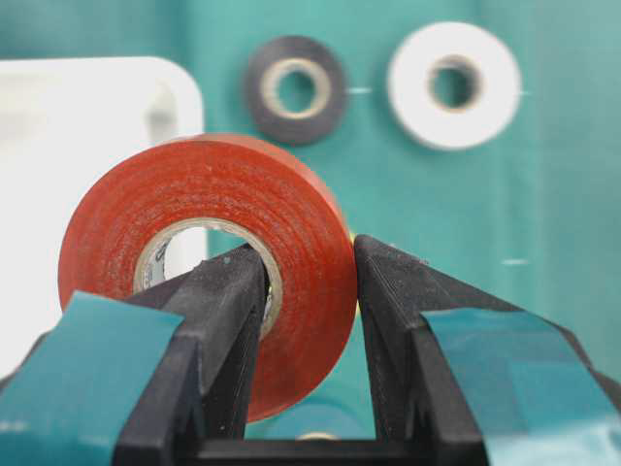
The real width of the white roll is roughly 0.081m.
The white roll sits 0.385m from the camera.
